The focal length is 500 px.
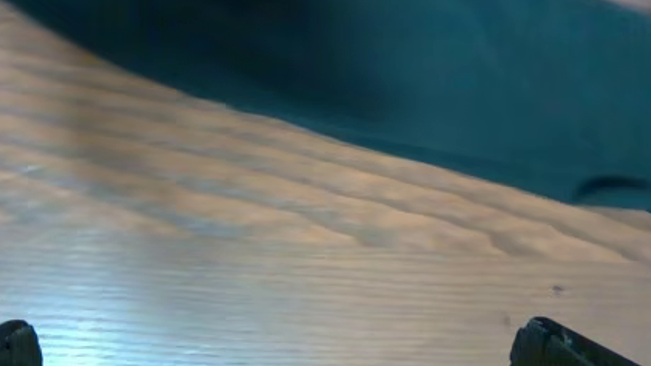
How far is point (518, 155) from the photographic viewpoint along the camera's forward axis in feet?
0.973

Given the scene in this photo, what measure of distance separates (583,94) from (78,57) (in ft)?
0.928

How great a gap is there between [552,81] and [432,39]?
8.3 centimetres

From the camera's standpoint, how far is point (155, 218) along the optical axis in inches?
8.84

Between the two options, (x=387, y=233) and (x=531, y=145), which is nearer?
(x=387, y=233)

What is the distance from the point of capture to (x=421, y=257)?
27.4 centimetres

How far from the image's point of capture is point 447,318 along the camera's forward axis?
0.915 ft

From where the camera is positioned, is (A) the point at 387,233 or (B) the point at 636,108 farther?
(B) the point at 636,108

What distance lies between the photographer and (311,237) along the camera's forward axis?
0.826 feet

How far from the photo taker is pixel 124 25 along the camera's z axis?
0.220 meters

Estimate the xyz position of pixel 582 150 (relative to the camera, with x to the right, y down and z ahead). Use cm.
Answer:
(15.2, -2.0, 31.3)

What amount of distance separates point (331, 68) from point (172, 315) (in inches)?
5.64

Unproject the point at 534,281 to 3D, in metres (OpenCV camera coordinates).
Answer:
(0.118, 0.056, 0.299)

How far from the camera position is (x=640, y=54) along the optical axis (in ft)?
1.062

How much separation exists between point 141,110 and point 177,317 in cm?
9.7

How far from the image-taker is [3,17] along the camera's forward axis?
0.202 metres

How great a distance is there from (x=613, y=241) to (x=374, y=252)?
159 mm

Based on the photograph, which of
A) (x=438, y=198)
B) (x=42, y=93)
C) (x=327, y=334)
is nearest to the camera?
(x=42, y=93)

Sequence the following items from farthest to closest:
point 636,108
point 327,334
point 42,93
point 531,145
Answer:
point 636,108, point 531,145, point 327,334, point 42,93

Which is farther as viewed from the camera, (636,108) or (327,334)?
(636,108)

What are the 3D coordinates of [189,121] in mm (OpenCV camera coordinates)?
(-64, -29, 231)

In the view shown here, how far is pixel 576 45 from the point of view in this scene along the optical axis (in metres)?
0.308

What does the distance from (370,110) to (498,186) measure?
0.088 m
